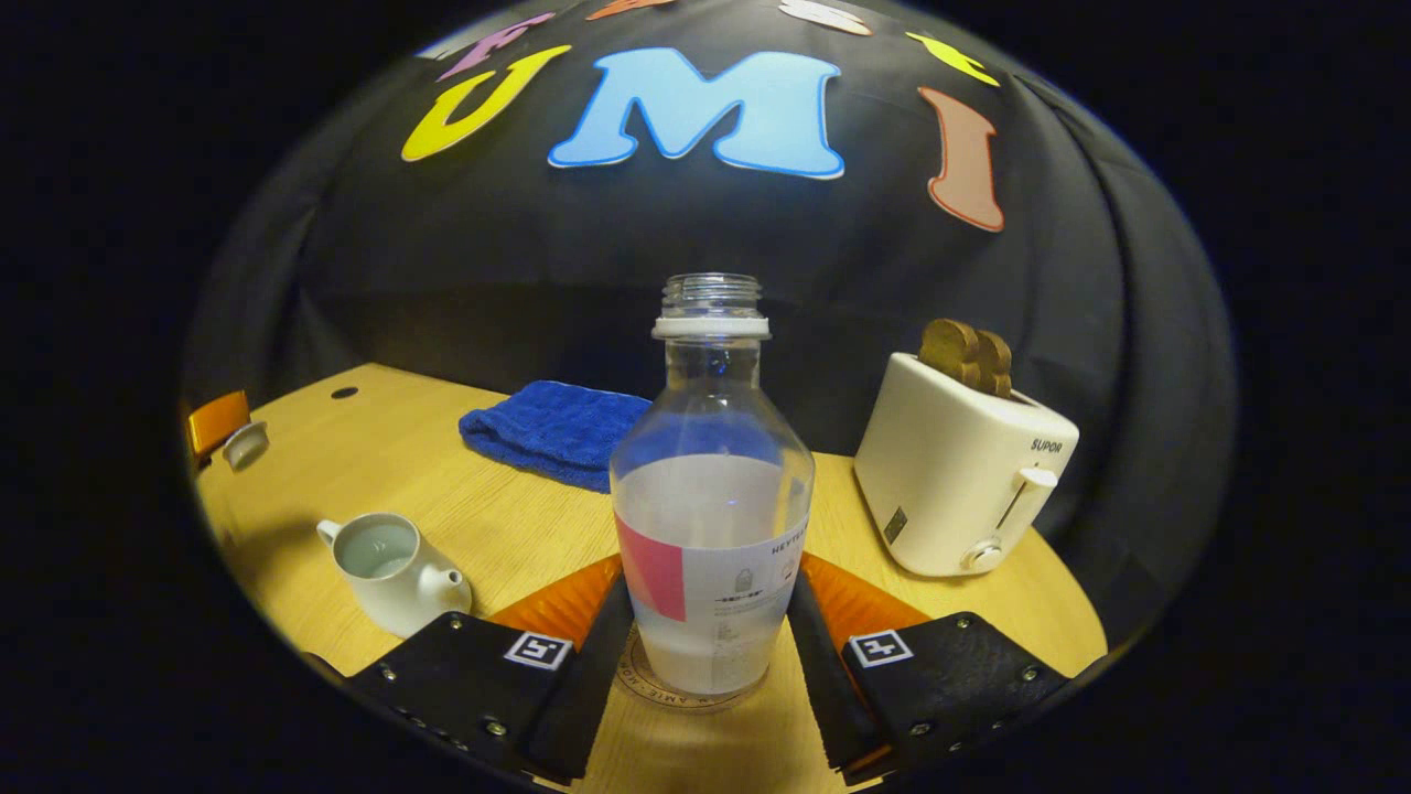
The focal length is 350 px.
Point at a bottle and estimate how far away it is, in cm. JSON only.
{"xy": [712, 461], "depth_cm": 8.2}
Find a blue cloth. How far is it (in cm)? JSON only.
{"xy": [551, 431], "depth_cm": 31.2}
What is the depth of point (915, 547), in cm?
20.3
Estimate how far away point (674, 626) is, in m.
0.09
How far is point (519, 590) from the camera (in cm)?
16.5
